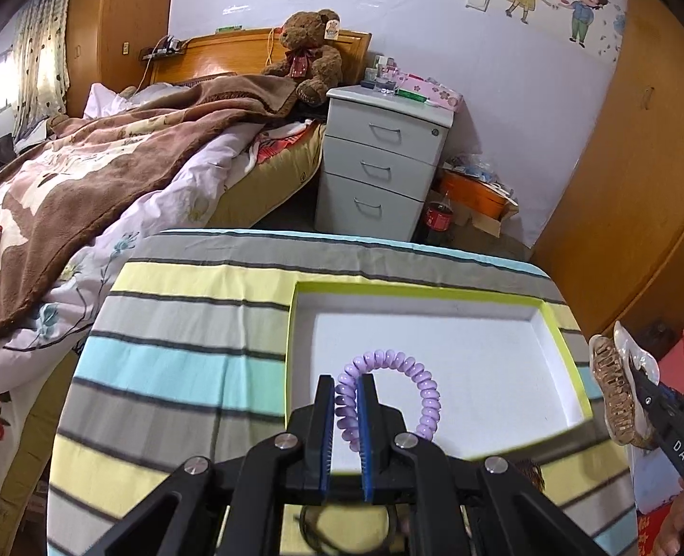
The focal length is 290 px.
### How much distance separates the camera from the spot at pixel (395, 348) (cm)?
Roughly 24.4 cm.

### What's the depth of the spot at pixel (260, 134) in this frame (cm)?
Roughly 80.7 cm.

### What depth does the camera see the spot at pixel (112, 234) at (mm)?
Roughly 381 mm.

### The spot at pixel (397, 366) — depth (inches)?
Roughly 5.2 in.

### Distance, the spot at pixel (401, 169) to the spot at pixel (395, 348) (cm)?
Roughly 80.2 cm.

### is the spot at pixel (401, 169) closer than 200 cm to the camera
Yes.

